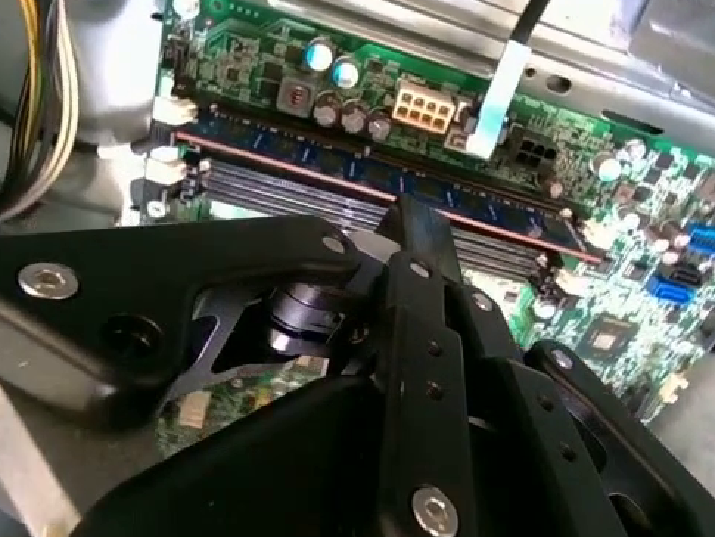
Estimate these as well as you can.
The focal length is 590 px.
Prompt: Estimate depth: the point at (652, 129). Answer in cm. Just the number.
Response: 20.7

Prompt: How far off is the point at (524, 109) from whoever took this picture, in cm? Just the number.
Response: 19.7

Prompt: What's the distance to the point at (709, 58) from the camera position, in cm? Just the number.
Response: 15.1

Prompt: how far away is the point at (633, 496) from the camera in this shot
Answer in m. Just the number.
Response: 0.094

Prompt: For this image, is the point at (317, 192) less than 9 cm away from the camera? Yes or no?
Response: No.

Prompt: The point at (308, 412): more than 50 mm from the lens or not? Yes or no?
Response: Yes.

